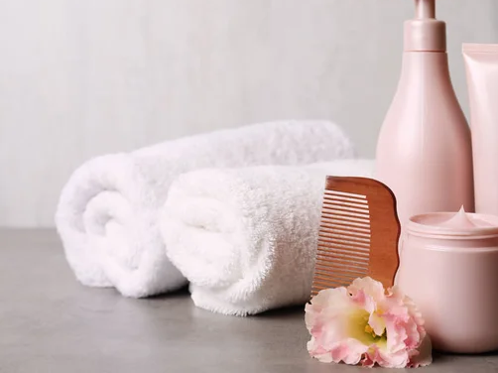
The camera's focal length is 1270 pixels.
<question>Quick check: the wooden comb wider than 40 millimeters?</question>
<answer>Yes.</answer>
